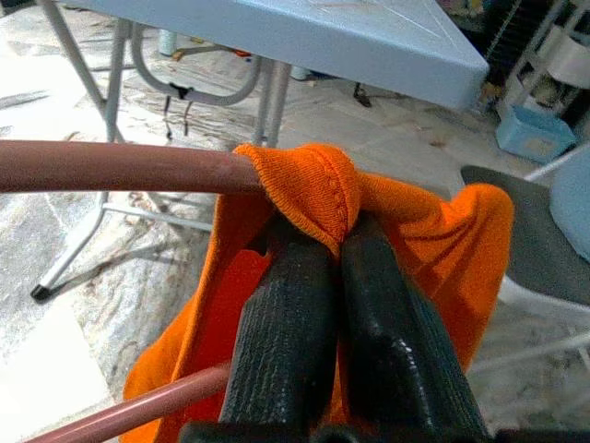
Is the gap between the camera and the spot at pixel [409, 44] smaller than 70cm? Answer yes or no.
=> Yes.
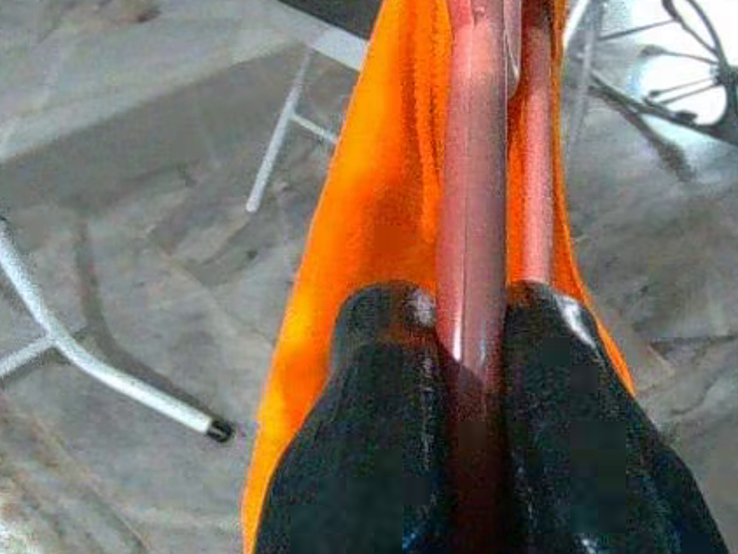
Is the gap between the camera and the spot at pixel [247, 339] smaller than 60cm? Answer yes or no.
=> No.
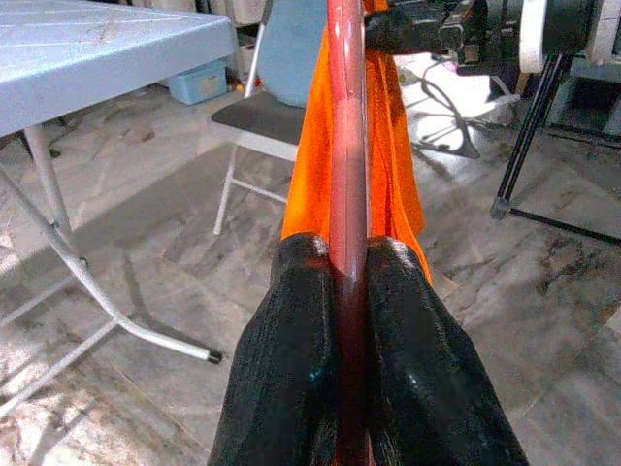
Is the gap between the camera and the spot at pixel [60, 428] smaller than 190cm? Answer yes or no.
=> Yes.
